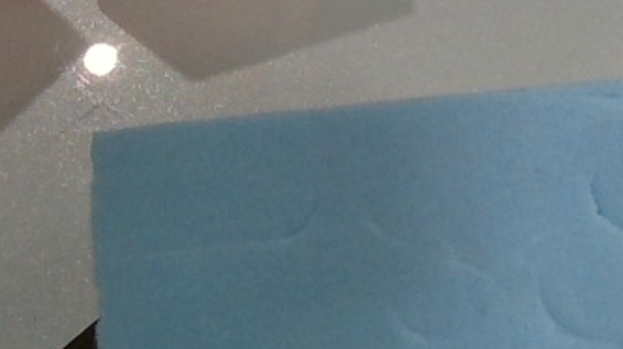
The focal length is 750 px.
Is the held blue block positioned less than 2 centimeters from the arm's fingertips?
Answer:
no
